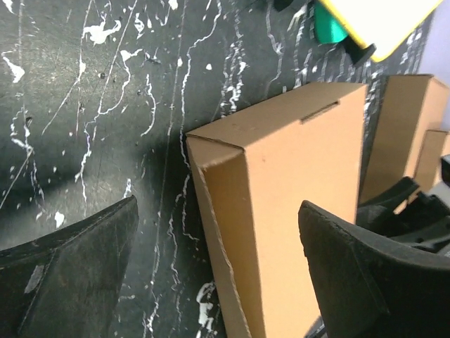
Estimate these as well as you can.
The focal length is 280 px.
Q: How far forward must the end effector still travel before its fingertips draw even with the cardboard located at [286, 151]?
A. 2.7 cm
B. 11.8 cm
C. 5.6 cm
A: C
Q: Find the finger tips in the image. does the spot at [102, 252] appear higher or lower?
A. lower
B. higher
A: A
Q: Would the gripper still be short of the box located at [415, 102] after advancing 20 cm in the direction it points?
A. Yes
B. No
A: A
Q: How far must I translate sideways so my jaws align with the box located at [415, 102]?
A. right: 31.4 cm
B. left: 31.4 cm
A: A
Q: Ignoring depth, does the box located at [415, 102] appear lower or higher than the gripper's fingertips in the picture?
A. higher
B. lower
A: A
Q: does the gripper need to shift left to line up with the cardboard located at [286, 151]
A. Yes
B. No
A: B
